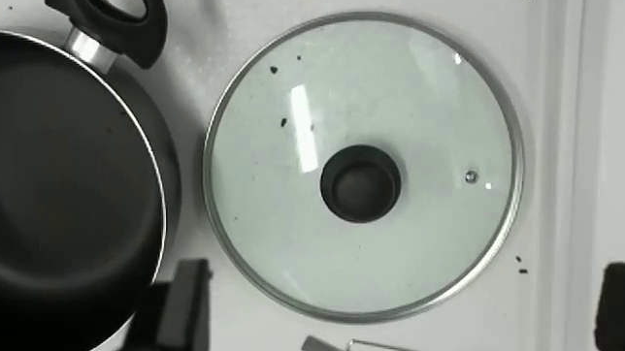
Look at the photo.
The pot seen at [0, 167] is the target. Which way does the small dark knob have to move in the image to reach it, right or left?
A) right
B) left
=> B
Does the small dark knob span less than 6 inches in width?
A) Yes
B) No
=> A
